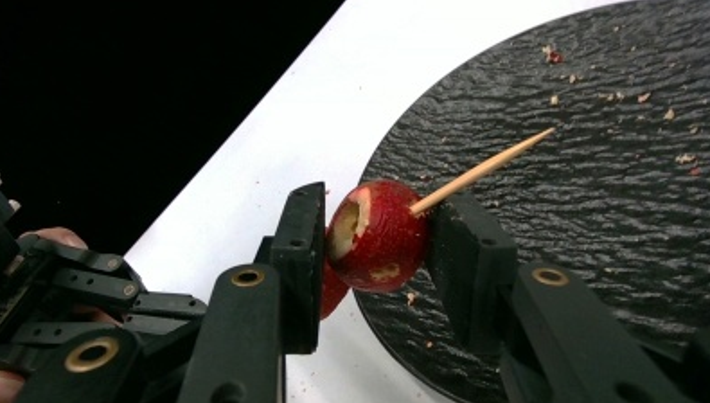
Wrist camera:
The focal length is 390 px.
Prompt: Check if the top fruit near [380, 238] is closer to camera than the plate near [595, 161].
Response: Yes

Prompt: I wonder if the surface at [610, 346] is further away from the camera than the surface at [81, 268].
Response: No

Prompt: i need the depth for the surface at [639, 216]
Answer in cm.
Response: 15.0 cm

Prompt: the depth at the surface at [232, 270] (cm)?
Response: 7.2 cm

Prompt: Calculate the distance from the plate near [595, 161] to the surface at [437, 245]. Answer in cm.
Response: 12.1 cm

